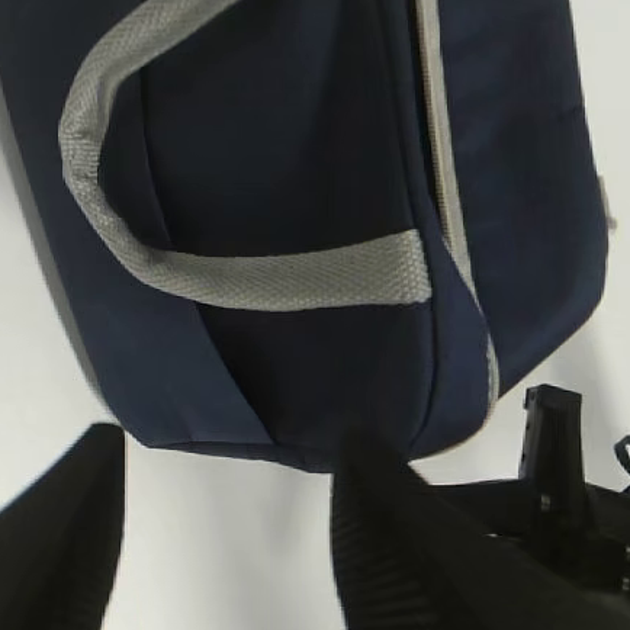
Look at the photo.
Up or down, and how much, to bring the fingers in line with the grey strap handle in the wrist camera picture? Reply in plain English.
Estimate: 1.2 centimetres up.
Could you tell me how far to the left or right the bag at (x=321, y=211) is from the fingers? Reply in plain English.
Estimate: 2.6 centimetres to the right.
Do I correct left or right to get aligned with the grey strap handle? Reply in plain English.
Right!
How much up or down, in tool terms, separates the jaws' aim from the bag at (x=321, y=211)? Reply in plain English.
Jog 2.4 centimetres up.
